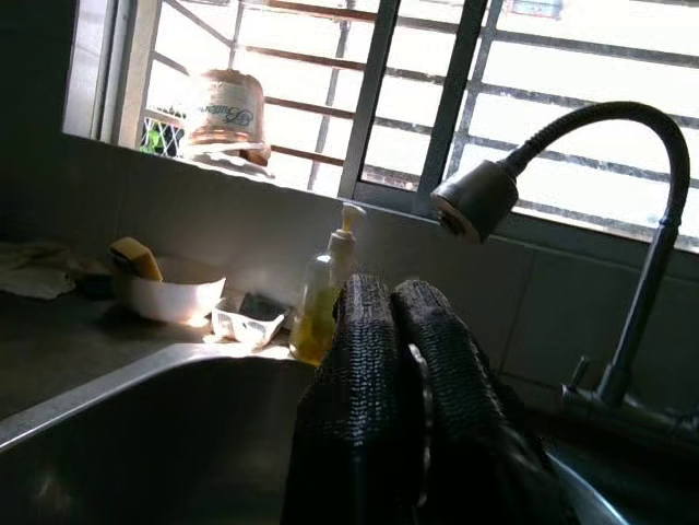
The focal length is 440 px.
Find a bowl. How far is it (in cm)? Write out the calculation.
Location: (188, 294)
Edges: (112, 282), (219, 296)
Size in the image = sqrt((219 - 112)**2 + (296 - 282)**2) = 108 px
Actual size ~ 12.1 cm
Distance = focal length * actual size / size in the image = 440 * 12.1 / 108 = 49.3 cm
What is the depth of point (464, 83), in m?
0.574
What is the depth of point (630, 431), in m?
0.390
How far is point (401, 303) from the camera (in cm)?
8.9
